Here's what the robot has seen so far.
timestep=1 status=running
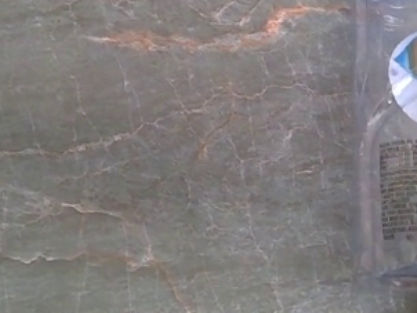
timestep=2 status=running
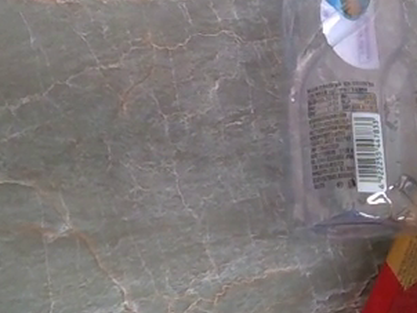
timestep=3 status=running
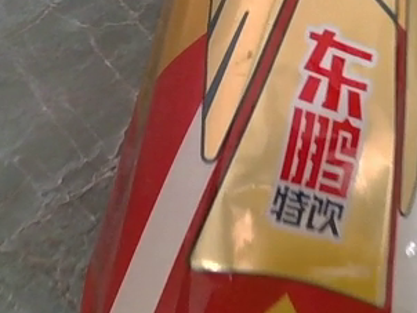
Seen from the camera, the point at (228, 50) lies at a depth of 9.6 cm.
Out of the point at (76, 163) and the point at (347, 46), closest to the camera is the point at (347, 46).
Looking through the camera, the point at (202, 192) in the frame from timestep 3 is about 9.3 cm away.
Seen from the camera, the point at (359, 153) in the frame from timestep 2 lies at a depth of 20.0 cm.
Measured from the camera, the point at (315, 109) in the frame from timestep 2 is 21.2 cm away.
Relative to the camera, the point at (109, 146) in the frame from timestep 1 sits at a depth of 23.3 cm.
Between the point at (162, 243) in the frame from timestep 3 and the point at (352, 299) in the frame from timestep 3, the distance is 3.6 cm.
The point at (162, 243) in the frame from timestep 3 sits 9.3 cm from the camera.
